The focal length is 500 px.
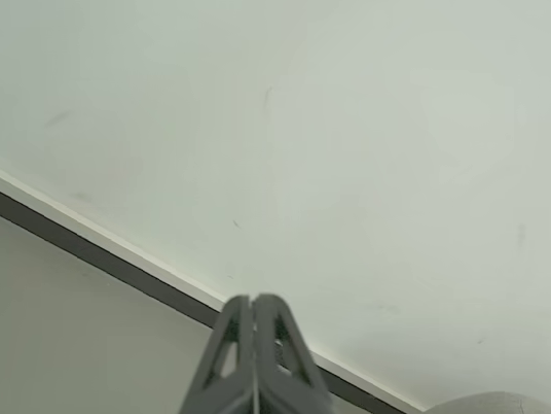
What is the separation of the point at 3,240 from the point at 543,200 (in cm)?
76.8

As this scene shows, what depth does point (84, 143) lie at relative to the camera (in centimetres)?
67.1

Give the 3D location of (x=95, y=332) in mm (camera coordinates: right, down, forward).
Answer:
(-255, 177, 681)

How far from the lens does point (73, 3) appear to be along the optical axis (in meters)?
0.586

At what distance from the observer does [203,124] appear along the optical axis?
66.3 cm

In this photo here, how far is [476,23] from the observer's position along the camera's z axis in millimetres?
613

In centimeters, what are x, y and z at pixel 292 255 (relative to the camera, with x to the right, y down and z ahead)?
(2.6, 7.7, 77.2)

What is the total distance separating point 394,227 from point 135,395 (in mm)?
439

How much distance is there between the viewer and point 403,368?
90.3 cm

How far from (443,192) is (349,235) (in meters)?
0.143

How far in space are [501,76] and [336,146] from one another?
0.211 metres

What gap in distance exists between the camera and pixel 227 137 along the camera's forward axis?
2.206ft

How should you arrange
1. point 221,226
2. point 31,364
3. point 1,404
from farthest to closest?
point 221,226 > point 31,364 > point 1,404

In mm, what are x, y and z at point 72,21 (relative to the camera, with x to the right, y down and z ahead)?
(-236, -215, 595)

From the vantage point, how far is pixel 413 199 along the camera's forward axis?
0.725 m

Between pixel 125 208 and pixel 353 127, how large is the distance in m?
0.336

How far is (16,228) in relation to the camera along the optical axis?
72.4 cm

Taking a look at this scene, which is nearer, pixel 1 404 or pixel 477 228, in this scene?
pixel 1 404

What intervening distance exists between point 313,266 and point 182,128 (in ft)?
0.948

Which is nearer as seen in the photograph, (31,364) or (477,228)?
(31,364)

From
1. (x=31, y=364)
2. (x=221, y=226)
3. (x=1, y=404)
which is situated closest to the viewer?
(x=1, y=404)

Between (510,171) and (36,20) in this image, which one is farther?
(510,171)

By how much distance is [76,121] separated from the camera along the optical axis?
655 millimetres
